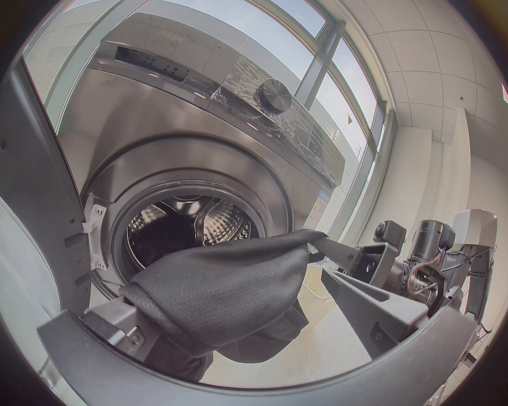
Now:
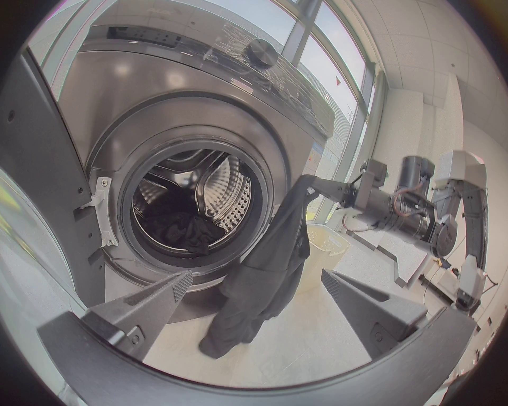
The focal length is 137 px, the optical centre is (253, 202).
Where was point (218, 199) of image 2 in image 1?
[218, 229]
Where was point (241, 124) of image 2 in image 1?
[245, 171]
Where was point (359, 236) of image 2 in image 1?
hidden
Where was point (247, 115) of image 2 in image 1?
[252, 162]
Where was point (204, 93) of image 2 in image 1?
[208, 137]
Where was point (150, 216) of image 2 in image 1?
[146, 238]
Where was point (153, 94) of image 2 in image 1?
[155, 132]
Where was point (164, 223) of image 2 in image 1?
[158, 249]
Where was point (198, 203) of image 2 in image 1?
[196, 232]
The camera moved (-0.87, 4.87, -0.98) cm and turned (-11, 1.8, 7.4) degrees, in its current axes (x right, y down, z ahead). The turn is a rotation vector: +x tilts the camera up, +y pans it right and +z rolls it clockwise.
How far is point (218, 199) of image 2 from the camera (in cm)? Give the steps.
Match in image 1: (218, 229)
Lens distortion: small
Without the rotation = (218, 229) rotated by (11, -1.8, -7.4) degrees = (216, 207)
Parallax in y = 207 - 199 = 8 px, too small to triangulate
Depth by eye ≈ 61.7 cm
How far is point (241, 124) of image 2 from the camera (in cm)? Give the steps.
Match in image 1: (245, 171)
Lens distortion: too large to triangulate
Depth by eye ≈ 22.5 cm
